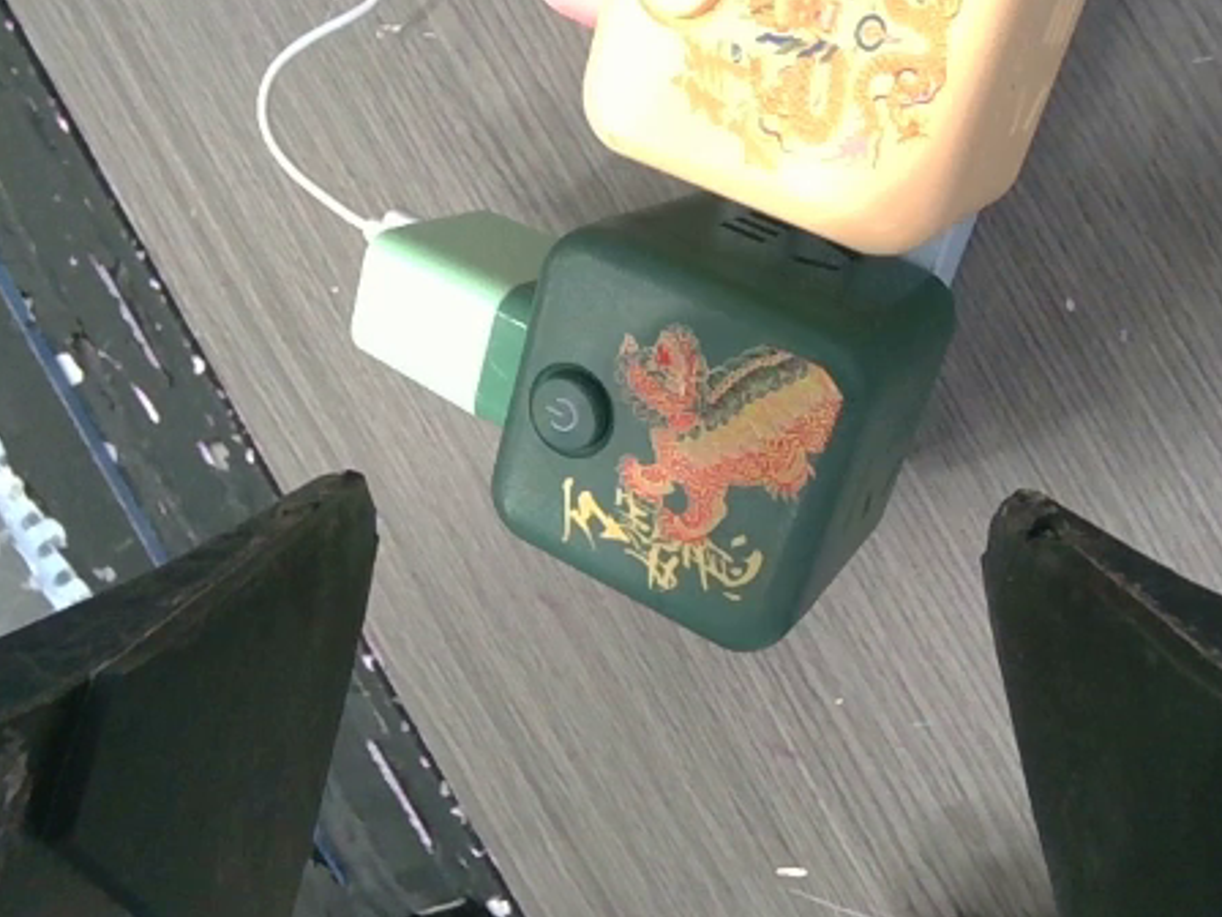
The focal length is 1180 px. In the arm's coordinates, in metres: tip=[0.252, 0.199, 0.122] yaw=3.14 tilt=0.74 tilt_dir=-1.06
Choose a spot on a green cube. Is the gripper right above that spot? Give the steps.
Green cube: at (716, 424)
Spot straight below the gripper: (755, 448)
Offset right in the picture ~ -0.007 m
Offset up in the picture ~ 0.003 m
Picture right, in the arm's axes = (cos(yaw), sin(yaw)) = (cos(3.14), sin(3.14)) = (-1.000, 0.002)
Picture up, in the arm's axes = (-sin(yaw), cos(yaw)) = (-0.002, -1.000)
Move = offset right * picture right + offset up * picture up = -0.007 * (-1.000, 0.002) + 0.003 * (-0.002, -1.000) = (0.007, -0.003) m
Goal = tip + move = (0.252, 0.199) + (0.007, -0.003) = (0.259, 0.196) m
Length of the move = sqrt(0.007**2 + (-0.003)**2) = 0.008 m
Lined up (within 0.02 m)? 0.008 < 0.02, so yes
